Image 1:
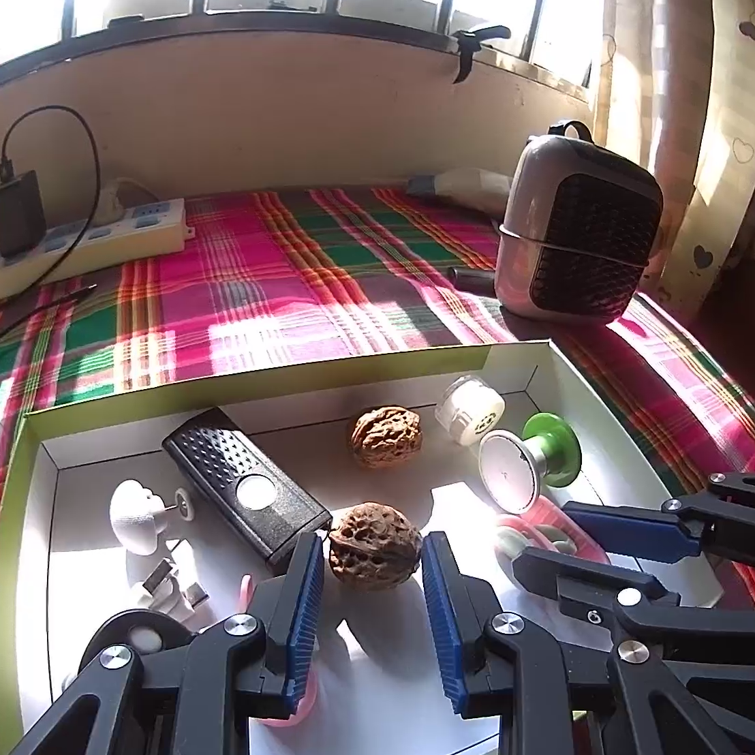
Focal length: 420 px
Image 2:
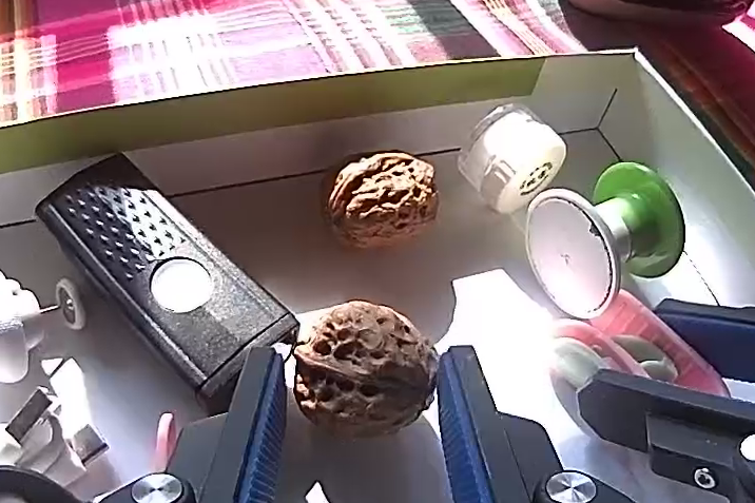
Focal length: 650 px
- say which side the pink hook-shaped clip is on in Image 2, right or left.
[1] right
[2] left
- [1]
